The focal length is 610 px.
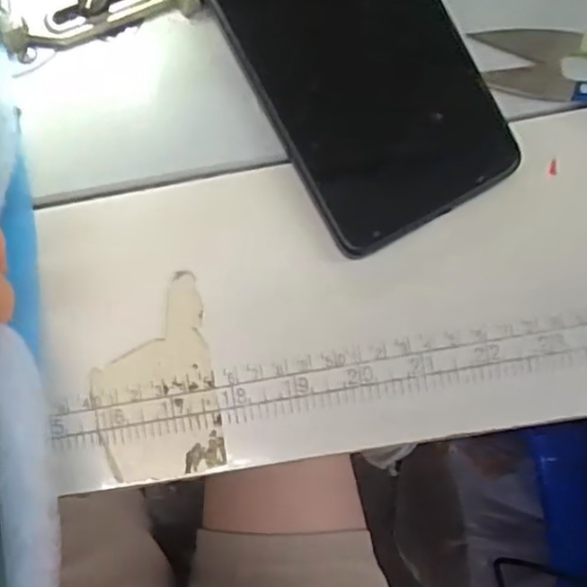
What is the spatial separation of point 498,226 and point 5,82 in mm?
209

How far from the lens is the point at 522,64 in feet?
0.92

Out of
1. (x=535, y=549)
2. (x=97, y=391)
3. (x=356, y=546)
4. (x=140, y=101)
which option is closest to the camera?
(x=97, y=391)

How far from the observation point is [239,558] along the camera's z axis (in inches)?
16.03

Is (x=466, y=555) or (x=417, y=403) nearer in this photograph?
(x=417, y=403)

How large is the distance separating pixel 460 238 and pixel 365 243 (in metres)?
0.04

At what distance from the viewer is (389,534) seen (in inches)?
34.30

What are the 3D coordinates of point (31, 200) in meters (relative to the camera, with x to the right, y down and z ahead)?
(-0.110, -0.036, 0.258)

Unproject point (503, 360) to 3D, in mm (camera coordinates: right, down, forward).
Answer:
(84, 31, 259)

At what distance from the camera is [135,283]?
25.8 cm

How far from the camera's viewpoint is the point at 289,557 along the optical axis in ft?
1.31

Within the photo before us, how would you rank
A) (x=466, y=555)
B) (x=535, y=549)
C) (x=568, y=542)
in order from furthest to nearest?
(x=466, y=555) > (x=535, y=549) > (x=568, y=542)

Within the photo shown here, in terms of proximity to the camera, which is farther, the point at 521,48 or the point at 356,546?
the point at 356,546

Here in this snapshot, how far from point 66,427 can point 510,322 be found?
0.616ft

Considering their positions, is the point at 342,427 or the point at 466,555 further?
the point at 466,555

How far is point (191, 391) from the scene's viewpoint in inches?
9.78

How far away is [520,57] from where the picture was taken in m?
0.28

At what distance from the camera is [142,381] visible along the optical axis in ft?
0.81

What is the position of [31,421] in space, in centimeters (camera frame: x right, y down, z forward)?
(-9.6, 4.7, 20.9)

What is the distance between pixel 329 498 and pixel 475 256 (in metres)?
0.21

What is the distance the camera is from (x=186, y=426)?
0.804 ft

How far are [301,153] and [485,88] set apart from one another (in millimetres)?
75

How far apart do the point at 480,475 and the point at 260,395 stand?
0.52m
